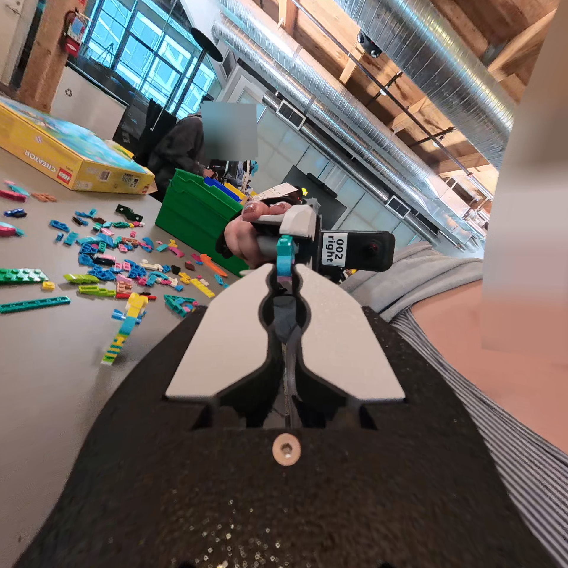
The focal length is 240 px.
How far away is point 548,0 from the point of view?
192.0cm

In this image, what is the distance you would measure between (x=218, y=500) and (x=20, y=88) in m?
4.115

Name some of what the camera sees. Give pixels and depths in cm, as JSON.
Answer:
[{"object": "yellow lego box", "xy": [70, 153], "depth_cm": 40.0}, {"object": "grey table", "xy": [46, 384], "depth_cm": 16.5}, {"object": "green bin", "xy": [197, 215], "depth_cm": 51.6}, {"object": "yellow-and-blue figure build", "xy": [129, 316], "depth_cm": 19.5}, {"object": "green plate", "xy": [21, 274], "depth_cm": 21.6}, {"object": "long teal plate", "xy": [34, 304], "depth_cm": 20.3}]

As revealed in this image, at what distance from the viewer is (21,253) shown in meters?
0.243

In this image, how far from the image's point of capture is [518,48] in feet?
6.675

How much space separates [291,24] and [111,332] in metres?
5.673

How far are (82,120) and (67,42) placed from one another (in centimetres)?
120.4

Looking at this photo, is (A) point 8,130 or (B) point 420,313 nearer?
(B) point 420,313

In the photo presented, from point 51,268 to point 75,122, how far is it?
15.426 feet

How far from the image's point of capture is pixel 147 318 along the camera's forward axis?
277 millimetres

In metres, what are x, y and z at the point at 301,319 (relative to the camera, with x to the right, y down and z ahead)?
(0.007, 0.015, 0.104)

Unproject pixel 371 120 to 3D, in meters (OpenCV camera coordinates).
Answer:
(1.521, -2.828, 4.131)

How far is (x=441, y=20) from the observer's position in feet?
6.337

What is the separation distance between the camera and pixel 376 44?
7.321 feet

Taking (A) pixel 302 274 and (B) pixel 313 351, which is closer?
(B) pixel 313 351

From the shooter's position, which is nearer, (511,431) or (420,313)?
(511,431)

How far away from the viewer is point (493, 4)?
216.2 centimetres

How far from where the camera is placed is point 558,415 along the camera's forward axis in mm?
162
